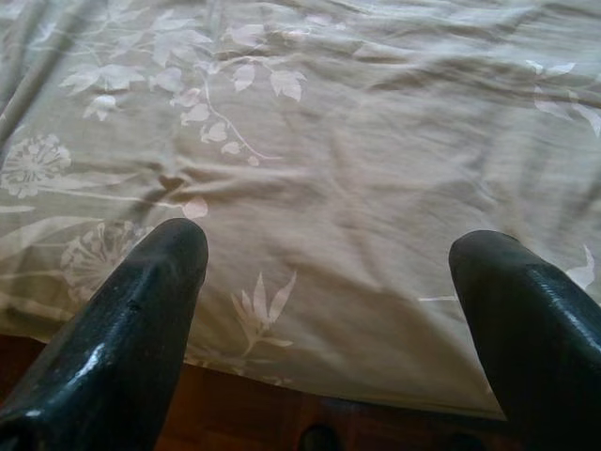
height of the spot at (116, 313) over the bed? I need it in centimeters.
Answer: 22.1 centimeters.
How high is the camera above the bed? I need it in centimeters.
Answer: 28.5 centimeters.
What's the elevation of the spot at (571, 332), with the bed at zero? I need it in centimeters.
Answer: 22.3 centimeters.
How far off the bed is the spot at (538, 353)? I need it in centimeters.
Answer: 21.5 centimeters.
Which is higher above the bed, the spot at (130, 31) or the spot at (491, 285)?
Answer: The spot at (491, 285).
